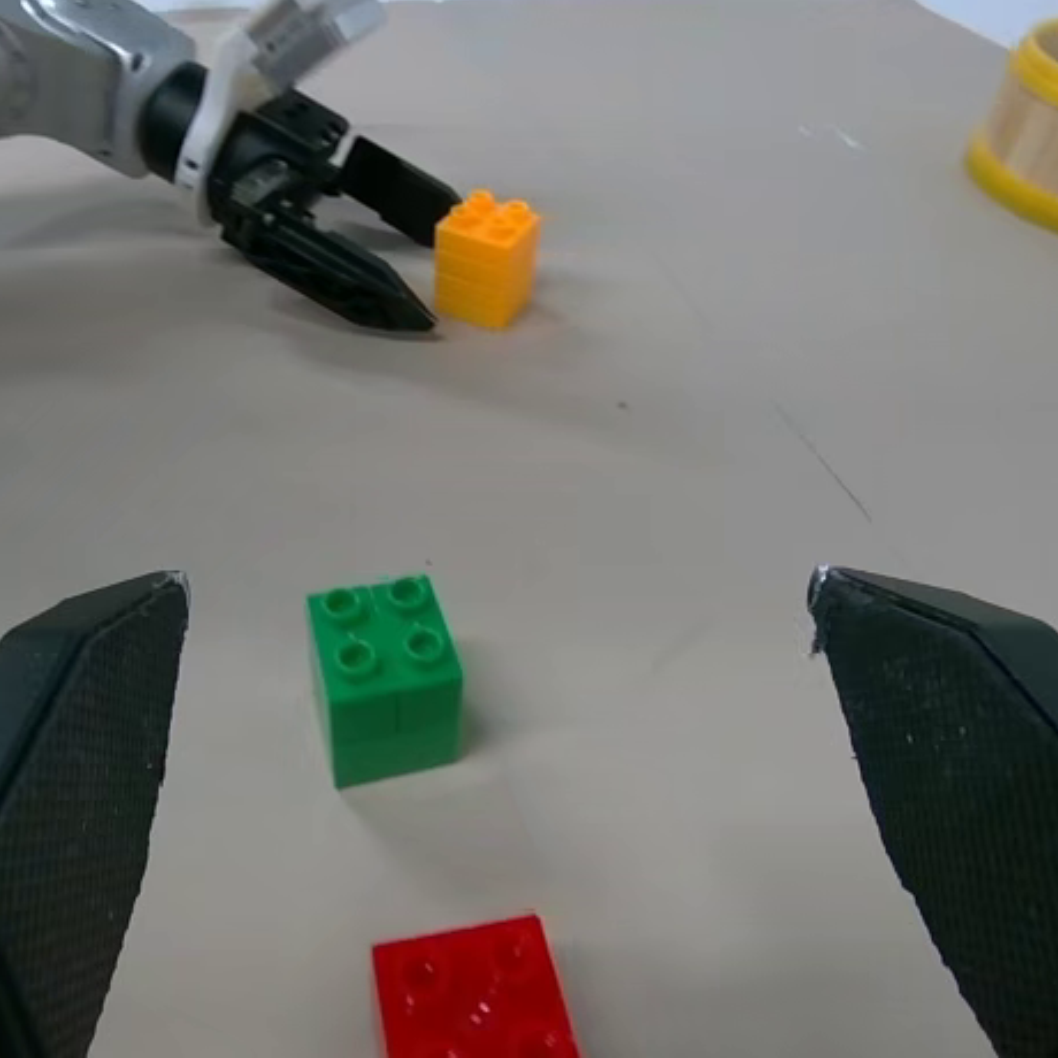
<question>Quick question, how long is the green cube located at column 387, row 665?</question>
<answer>Along its longest axis, the green cube located at column 387, row 665 measures 0.046 m.</answer>
